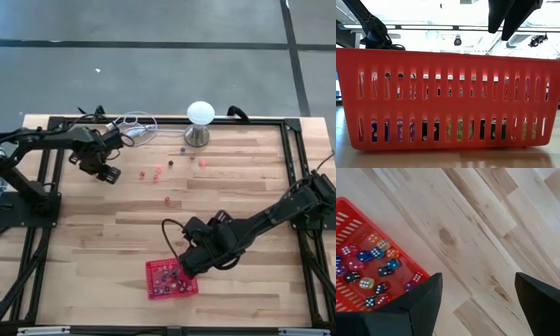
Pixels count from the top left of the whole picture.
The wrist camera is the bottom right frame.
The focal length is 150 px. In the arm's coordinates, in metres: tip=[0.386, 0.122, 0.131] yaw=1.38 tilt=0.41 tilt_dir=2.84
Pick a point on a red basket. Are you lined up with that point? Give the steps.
Red basket: at (342, 228)
Where the gripper would land: (469, 266)
Offset right in the image ≈ -0.179 m
Offset up in the image ≈ 0.054 m
Image right, in the arm's axes = (cos(yaw), sin(yaw)) = (cos(1.38), sin(1.38)) = (0.190, 0.982)
Image up, in the arm's axes = (-sin(yaw), cos(yaw)) = (-0.982, 0.190)
Move = offset right × image right + offset up × image up = -0.179 × (0.190, 0.982) + 0.054 × (-0.982, 0.190) = (-0.087, -0.166) m
Goal = tip + move = (0.386, 0.122) + (-0.087, -0.166) = (0.299, -0.044) m
Length of the move = √((-0.087)² + (-0.166)²) = 0.187 m
Lined up (within 0.02 m)? 0.187 ≥ 0.02, so no
